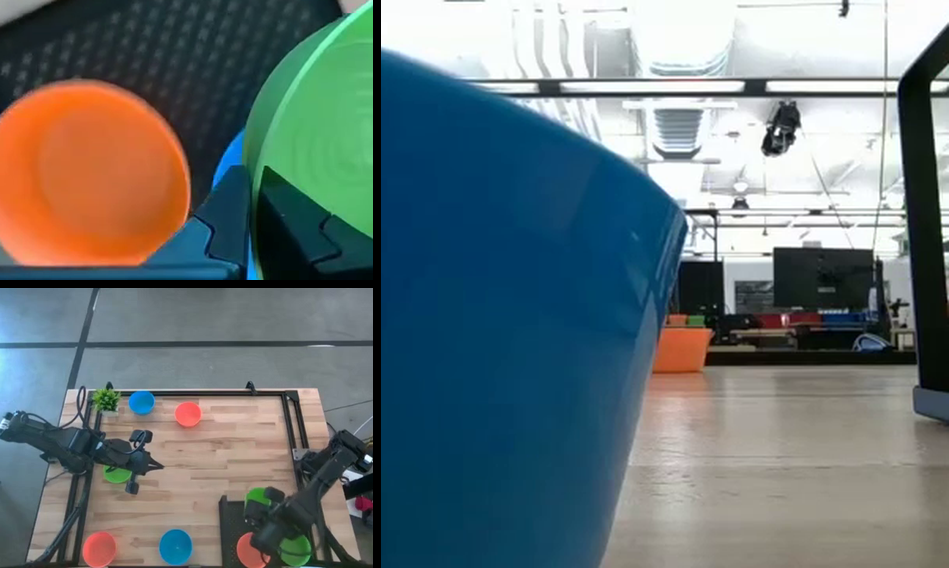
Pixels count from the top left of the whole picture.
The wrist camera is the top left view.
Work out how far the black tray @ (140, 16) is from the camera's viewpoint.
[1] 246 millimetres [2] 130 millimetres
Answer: 1
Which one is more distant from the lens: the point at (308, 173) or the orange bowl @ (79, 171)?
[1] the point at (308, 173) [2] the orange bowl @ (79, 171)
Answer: 2
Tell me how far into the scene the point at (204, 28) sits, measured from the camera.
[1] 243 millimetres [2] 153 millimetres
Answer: 1
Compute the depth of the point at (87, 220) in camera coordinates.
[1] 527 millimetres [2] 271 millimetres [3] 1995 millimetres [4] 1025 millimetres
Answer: 2
